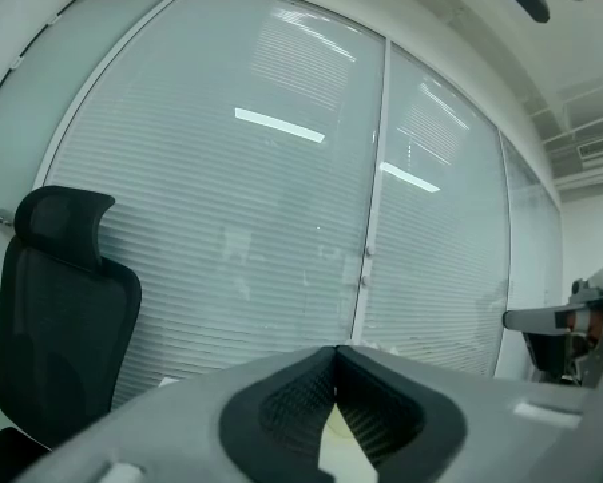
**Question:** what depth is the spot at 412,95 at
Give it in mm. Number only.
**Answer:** 762

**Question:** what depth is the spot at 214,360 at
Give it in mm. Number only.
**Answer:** 490

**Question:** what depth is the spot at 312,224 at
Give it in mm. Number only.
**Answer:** 591

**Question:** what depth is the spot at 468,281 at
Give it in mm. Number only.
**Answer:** 726

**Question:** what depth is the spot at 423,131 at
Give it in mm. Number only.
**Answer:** 746

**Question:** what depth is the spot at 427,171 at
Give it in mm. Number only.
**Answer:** 720

